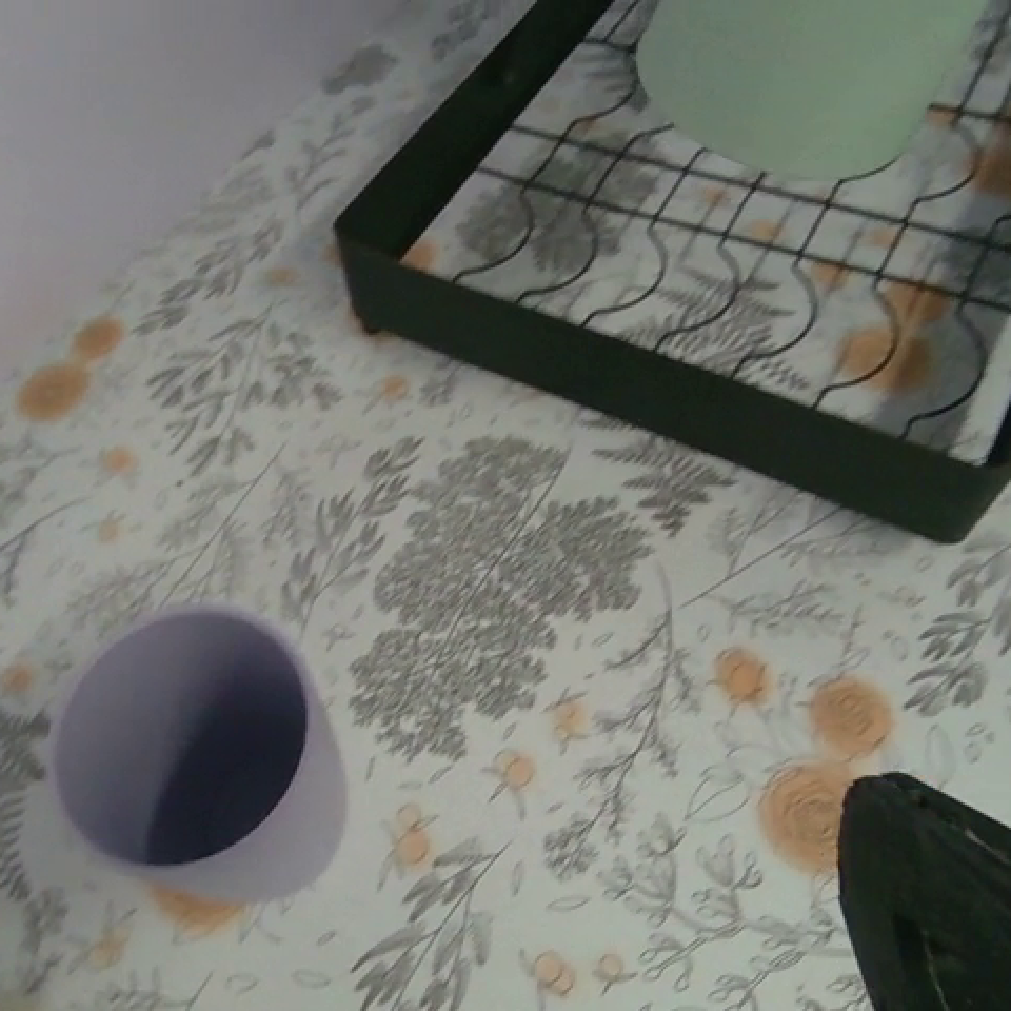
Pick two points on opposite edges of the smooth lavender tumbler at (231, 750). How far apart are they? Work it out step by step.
Real span: about 7.9 cm
Endpoints: (67, 810), (326, 716)
Apparent span = sqrt((326 - 67)^2 + (810 - 716)^2) = 276 px
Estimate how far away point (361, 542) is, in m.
0.40
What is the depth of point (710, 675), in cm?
34.6
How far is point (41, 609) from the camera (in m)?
0.41
